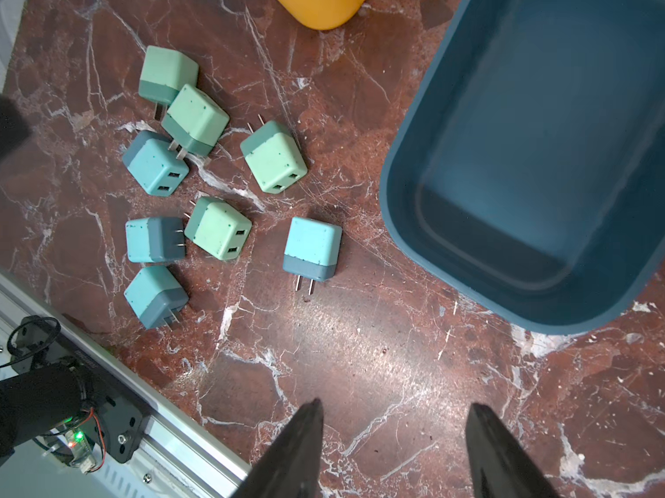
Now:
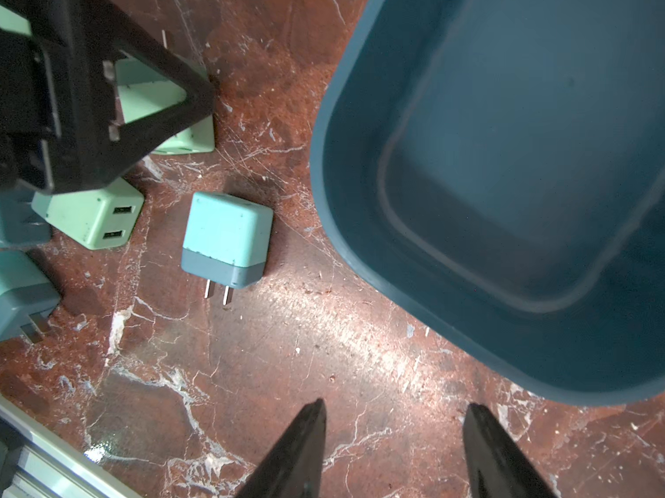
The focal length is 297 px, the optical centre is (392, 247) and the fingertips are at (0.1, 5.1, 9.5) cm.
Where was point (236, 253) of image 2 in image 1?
[320, 256]
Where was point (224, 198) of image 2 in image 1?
[313, 220]
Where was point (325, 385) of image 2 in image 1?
[379, 355]
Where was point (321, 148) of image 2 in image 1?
[386, 178]
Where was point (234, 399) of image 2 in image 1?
[311, 371]
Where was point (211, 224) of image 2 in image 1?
[304, 237]
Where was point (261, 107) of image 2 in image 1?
[334, 159]
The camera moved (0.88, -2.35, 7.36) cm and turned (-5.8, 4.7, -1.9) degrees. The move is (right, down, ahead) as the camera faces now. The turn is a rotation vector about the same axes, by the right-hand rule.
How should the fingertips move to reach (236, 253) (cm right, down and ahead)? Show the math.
In image 1: (320, 256)
Lens distortion: small
Corrected for the turn = (320, 256) rotated by (5.8, -4.7, 1.9) degrees = (294, 223)
Parallax in x = 294 - 236 = 58 px
Pixels from centre = 294 - 392 = -98 px
Depth = (focal length * move right - pixels from centre * move ahead) / parallax = (297 * 0.88 - (-98) * 7.36) / 58 = (261.36 - (-721.28)) / 58 = 982.64 / 58 = 16.9 cm
Right of the camera = (x - centre x) * depth / focal length = (236 - 392) * 16.9 / 297 = -8.9 cm
Down from the camera = (y - centre y) * depth / focal length = (253 - 247) * 16.9 / 297 = 0.3 cm
Offset = (right, down, depth) - fingertips = (-8.9, 0.3, 16.9) - (0.1, 5.1, 9.5) = (-9.0, -4.8, 7.4) cm
Would closing now pinch that exact spot? no
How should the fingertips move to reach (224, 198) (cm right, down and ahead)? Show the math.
In image 1: (313, 220)
Lens distortion: small
Corrected for the turn = (313, 220) rotated by (5.8, -4.7, 1.9) degrees = (286, 185)
Parallax in x = 286 - 224 = 62 px
Pixels from centre = 286 - 392 = -106 px
Depth = (focal length * move right - pixels from centre * move ahead) / parallax = (297 * 0.88 - (-106) * 7.36) / 62 = (261.36 - (-780.16)) / 62 = 1041.52 / 62 = 16.8 cm
Right of the camera: about -9.5 cm
Down from the camera: about -2.6 cm
Offset = (right, down, depth) - fingertips = (-9.5, -2.6, 16.8) - (0.1, 5.1, 9.5) = (-9.6, -7.7, 7.3) cm
Would closing now pinch that exact spot? no
